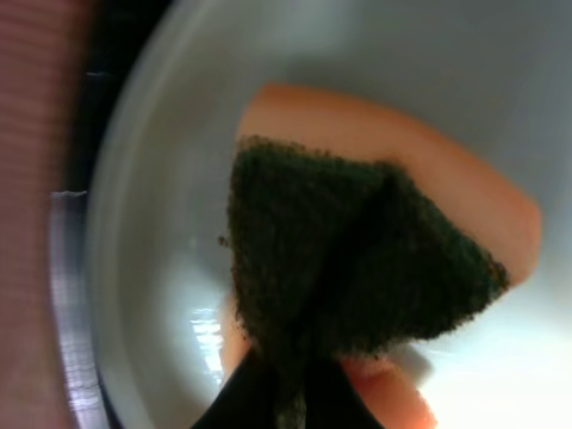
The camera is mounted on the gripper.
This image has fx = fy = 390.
estimated depth of the point at (446, 86):
3.3 inches
distance from camera to the point at (119, 120):
3.6 inches
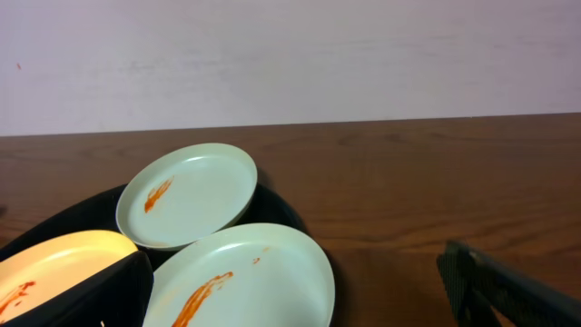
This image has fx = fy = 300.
estimated depth of the point at (58, 225):
14.8 inches
distance from camera to the point at (201, 244):
11.9 inches
